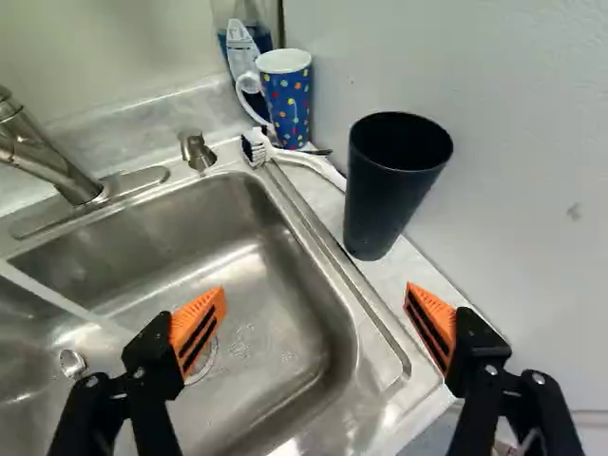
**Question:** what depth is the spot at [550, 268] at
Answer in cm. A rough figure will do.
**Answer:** 19

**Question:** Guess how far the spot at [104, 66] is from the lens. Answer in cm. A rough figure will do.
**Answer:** 35

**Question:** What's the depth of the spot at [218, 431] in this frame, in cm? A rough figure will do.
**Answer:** 38

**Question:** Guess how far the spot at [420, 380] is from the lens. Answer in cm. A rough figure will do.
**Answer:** 25

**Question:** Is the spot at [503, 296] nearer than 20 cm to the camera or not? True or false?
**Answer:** False.

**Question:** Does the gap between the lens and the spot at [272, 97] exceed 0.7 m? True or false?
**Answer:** False.

